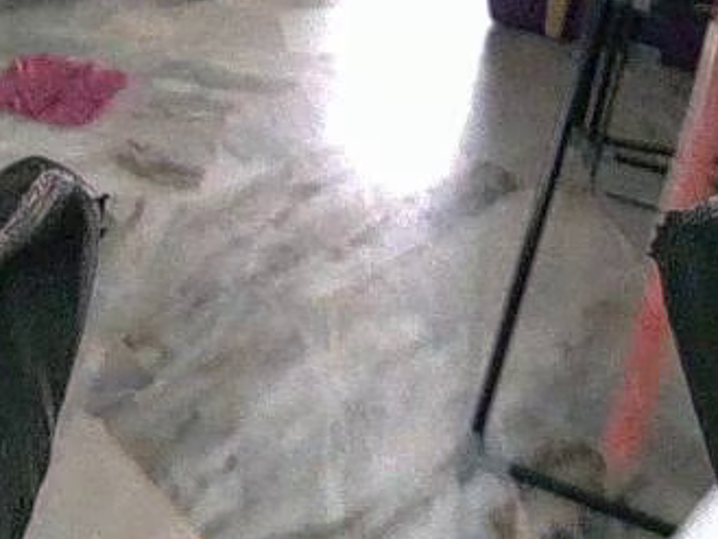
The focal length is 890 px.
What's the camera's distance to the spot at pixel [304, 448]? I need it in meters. From the lens, the spot at pixel [304, 448] is about 1.049m away.
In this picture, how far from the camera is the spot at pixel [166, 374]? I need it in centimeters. The distance between the lens and the spot at pixel [166, 374] is 111.4cm.
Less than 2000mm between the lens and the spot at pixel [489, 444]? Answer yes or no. yes
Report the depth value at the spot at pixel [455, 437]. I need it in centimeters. The distance from the camera to the spot at pixel [455, 437] is 108.7cm.
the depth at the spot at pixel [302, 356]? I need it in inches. The distance between the lens and the spot at pixel [302, 356] is 45.7in.
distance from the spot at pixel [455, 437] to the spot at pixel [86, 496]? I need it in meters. The straight-line distance between the spot at pixel [455, 437] and the spot at pixel [86, 496] is 0.429m.
